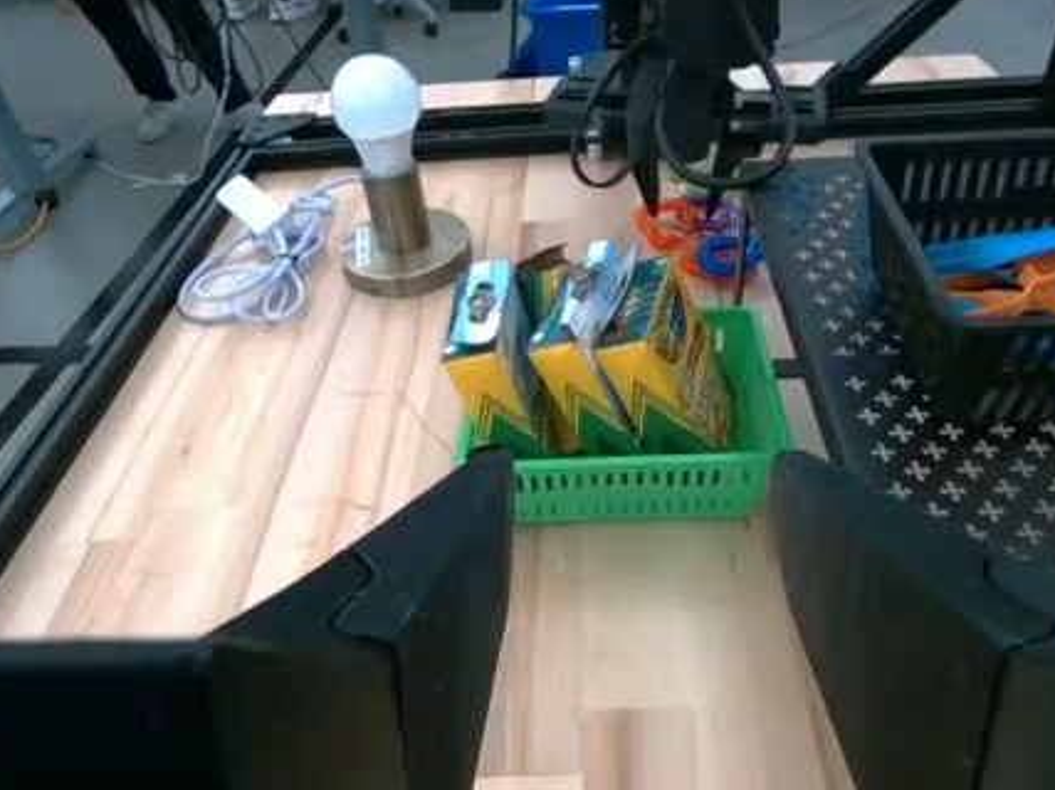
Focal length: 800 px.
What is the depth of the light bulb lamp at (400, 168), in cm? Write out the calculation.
Actual span ≈ 15.5 cm
Edge pixels: (393, 60), (409, 294)
Span in the image = sqrt((409 - 393)^2 + (294 - 60)^2) = 235 px
Distance = focal length * actual span / span in the image = 800 * 15.5 / 235 = 52.8 cm
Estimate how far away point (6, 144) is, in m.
2.436
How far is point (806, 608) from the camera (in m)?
0.094
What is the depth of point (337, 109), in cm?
51.2
